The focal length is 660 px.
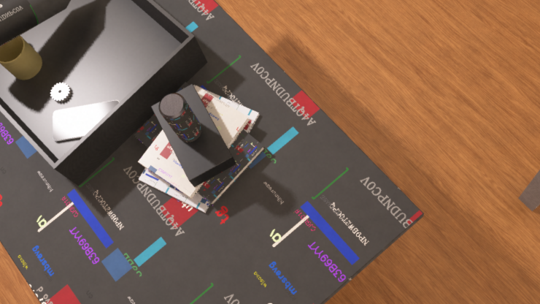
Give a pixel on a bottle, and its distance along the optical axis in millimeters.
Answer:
[16,12], 1440 millimeters

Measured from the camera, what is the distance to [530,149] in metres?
2.186

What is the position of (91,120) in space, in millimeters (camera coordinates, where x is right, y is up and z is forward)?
(-404, 72, 1489)

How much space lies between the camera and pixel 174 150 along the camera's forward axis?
4.424ft

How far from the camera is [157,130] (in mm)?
1438

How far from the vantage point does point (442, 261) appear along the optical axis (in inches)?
82.85

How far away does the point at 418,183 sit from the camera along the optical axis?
2.202 m

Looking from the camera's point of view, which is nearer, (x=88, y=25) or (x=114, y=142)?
(x=114, y=142)

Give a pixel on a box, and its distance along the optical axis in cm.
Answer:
(201, 150), 133.9 cm

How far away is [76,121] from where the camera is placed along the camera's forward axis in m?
1.494

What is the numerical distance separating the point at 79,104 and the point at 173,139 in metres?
0.300

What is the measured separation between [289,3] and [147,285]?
4.815ft

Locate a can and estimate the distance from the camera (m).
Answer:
(180,117), 1.234 m

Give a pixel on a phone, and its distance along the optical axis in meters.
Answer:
(79, 120), 1.494 meters

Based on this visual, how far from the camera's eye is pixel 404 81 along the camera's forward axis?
2.333 m

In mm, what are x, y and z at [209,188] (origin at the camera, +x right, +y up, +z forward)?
(-127, -75, 1375)

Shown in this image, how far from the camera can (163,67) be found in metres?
1.391

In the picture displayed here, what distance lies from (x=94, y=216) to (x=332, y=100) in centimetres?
115.2

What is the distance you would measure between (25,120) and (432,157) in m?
1.320
